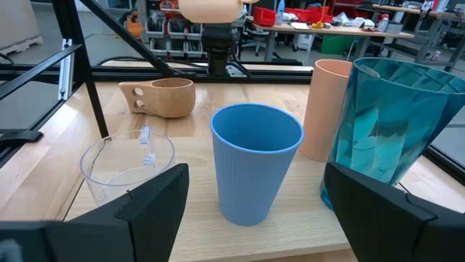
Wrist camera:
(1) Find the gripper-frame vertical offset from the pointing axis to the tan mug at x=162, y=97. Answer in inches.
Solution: Down 1.7 inches.
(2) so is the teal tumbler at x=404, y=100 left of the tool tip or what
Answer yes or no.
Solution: No.
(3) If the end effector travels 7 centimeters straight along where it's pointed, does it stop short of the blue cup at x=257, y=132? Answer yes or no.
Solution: Yes.
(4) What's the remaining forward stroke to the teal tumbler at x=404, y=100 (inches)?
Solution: 2.9 inches.
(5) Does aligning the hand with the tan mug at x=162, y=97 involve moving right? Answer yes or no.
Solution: No.
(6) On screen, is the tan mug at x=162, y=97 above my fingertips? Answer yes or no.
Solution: Yes.
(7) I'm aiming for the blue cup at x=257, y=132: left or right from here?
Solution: Right.
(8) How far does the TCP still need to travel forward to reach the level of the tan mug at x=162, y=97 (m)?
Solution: 0.357 meters.
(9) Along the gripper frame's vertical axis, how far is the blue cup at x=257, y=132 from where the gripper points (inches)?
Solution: Down 1.3 inches.
